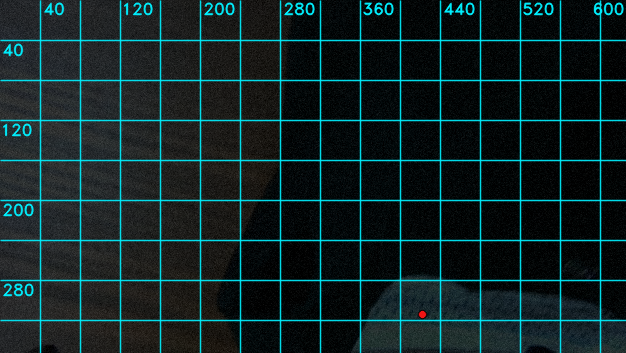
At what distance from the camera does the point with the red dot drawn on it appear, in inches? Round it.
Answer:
10
